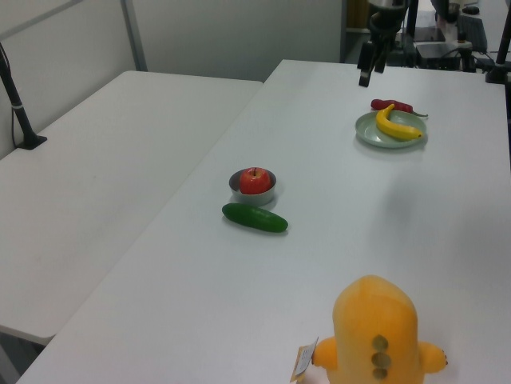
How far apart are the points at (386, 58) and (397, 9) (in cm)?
14.4
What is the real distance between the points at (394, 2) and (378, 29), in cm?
6.1
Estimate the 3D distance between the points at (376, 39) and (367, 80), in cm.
8.9
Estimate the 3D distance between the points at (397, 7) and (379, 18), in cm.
4.0
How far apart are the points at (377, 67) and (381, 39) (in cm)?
11.9
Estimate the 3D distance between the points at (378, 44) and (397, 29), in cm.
4.7
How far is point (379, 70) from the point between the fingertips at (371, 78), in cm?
4.4
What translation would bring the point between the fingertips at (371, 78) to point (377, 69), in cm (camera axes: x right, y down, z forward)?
2.0, -2.7, 2.8
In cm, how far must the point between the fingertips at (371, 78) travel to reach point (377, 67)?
4.4
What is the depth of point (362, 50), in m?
1.02
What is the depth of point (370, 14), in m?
1.02
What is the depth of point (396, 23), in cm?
100.9
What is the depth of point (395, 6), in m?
0.98
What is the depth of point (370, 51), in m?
1.02
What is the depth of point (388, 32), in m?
1.02
